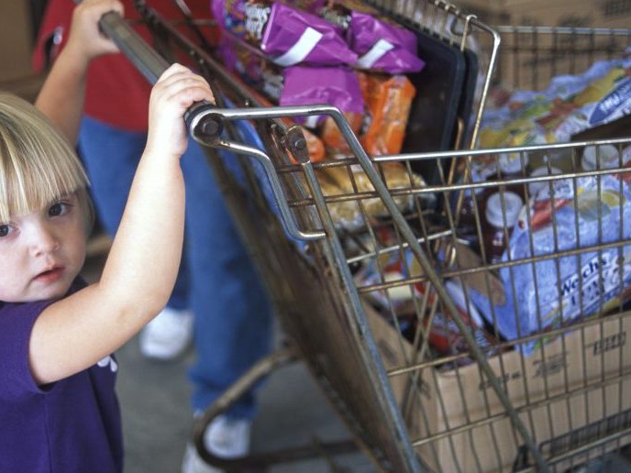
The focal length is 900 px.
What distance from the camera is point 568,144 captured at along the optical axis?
1.08 m

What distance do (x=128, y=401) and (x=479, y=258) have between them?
48.7 inches

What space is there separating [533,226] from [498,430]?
304mm

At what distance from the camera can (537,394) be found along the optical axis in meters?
1.33

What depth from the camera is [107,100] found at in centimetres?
178

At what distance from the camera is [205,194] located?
1772mm

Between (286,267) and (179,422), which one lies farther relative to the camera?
(179,422)

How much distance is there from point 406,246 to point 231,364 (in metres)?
0.83

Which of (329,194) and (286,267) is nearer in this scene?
(329,194)

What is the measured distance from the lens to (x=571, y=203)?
4.10ft

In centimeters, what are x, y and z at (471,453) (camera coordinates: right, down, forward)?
(22, 31, 131)

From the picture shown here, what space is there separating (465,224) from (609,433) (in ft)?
1.26

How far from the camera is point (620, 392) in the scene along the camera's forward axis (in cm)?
135

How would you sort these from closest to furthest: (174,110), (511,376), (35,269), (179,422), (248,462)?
(174,110) → (35,269) → (511,376) → (248,462) → (179,422)

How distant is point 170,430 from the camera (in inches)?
84.5

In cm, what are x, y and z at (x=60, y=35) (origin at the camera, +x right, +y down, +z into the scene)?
(-48, -38, 168)

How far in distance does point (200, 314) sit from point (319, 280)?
2.40 feet

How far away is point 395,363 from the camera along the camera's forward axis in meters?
1.39

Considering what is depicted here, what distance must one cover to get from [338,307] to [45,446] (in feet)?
1.35

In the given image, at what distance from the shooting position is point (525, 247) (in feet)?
4.07

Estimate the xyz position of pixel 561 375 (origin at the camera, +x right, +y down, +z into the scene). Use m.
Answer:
(0.36, 0.20, 1.33)

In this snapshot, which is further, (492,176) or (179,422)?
(179,422)

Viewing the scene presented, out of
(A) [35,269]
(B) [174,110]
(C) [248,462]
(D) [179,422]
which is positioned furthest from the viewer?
(D) [179,422]
